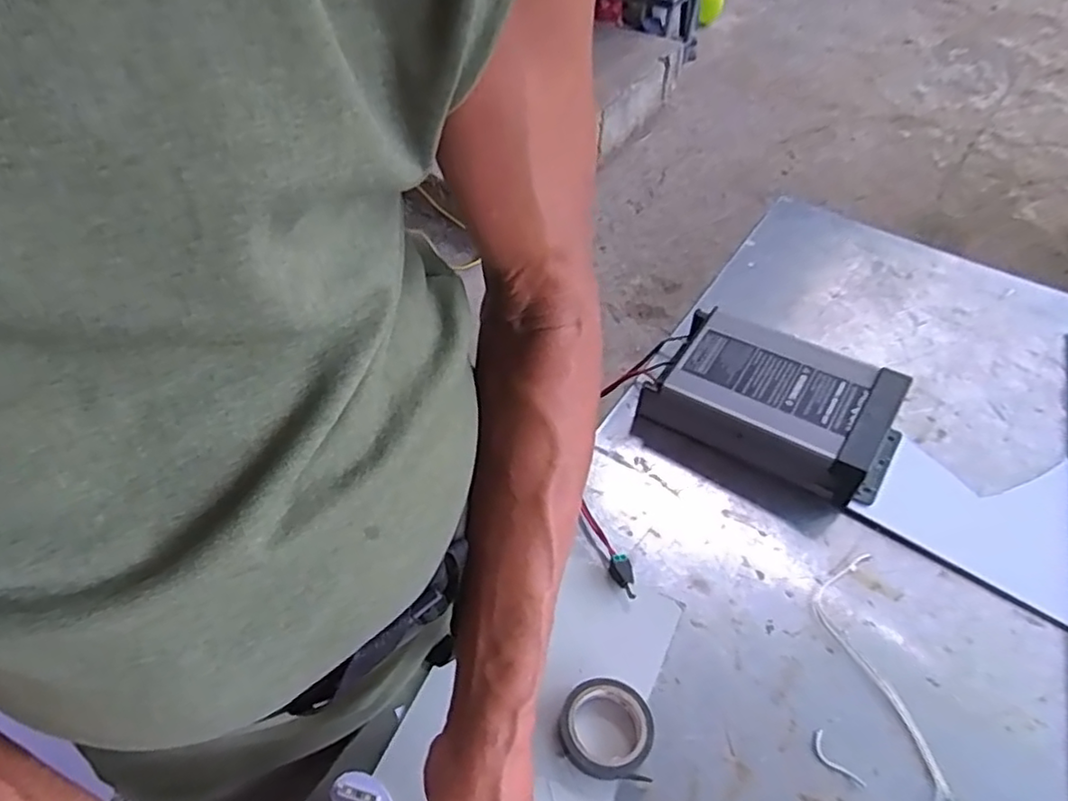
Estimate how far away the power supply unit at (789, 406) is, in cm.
53.0
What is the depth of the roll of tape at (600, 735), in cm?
41.3
